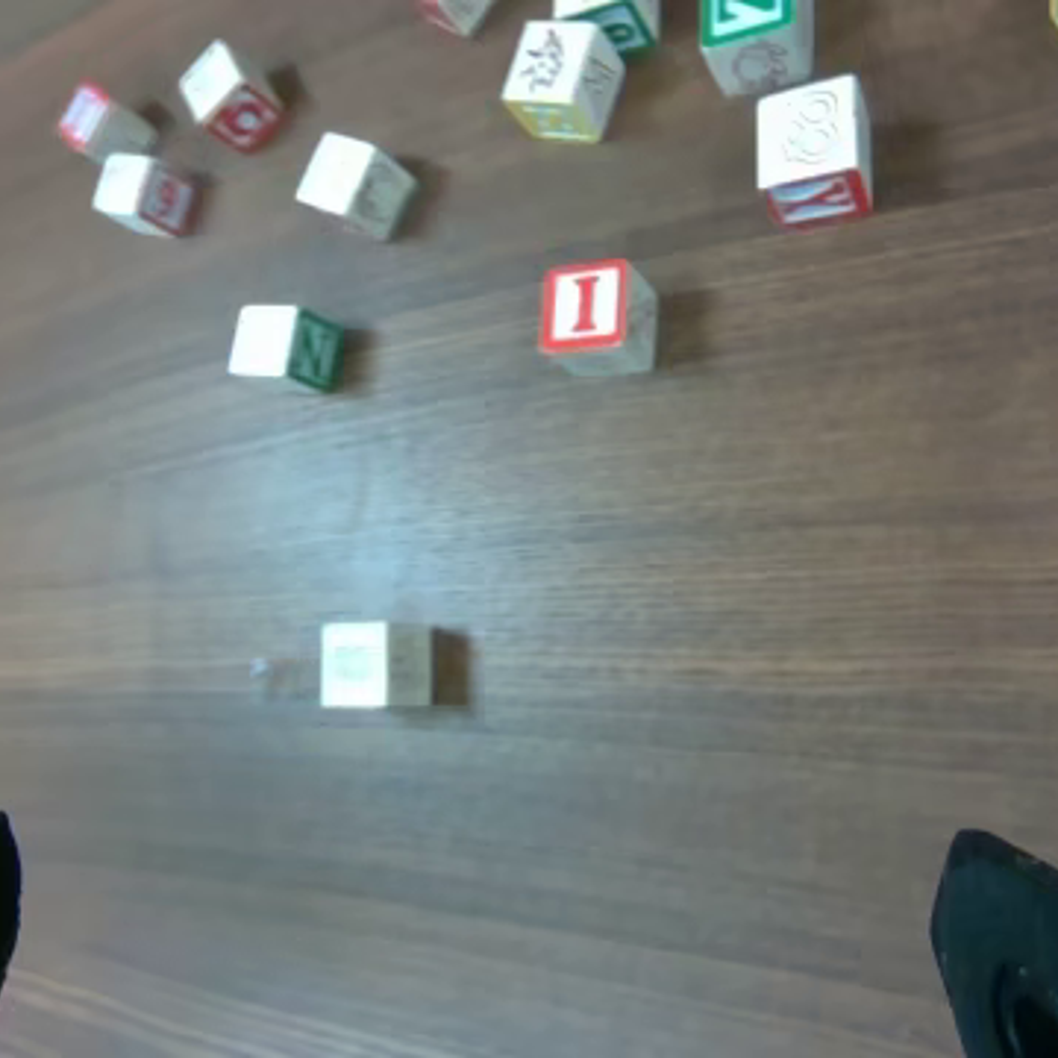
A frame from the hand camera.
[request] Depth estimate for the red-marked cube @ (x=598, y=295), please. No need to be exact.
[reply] It's roughly 315 millimeters from the lens.
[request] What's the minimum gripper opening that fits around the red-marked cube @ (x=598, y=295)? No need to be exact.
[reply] That'd be about 39 millimeters.
